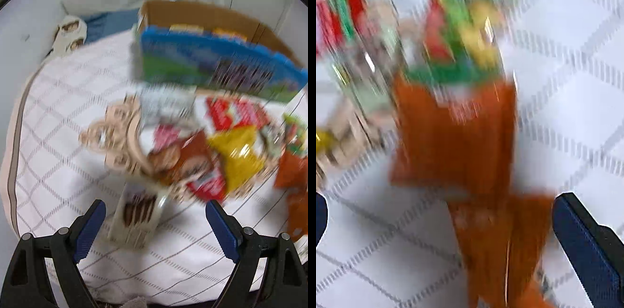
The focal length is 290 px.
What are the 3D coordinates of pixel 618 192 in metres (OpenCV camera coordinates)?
(0.118, 0.034, 0.210)

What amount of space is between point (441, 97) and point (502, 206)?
0.288 ft

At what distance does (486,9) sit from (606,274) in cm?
18.1

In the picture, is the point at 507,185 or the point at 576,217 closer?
the point at 576,217

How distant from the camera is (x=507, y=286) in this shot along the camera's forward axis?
21.2 centimetres

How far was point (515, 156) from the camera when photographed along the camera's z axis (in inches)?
8.18

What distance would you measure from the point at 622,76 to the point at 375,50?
0.195m

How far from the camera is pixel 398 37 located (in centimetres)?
20.2

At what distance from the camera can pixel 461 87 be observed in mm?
195

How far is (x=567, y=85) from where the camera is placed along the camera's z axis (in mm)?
204

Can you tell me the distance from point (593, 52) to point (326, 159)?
226 millimetres

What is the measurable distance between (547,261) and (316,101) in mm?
223

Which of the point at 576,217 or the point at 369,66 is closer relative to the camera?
the point at 576,217

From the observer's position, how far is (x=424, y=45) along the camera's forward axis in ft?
0.650

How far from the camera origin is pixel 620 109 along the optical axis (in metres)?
0.205

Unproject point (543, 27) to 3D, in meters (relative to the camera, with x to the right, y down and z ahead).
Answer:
(0.056, -0.091, 0.198)

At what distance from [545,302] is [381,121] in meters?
0.197

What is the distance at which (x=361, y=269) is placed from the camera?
0.230 m

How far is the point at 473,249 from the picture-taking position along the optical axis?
0.214 m

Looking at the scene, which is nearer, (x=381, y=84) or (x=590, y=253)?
(x=590, y=253)

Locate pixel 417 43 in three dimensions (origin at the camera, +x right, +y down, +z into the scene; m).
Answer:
(-0.038, -0.080, 0.200)
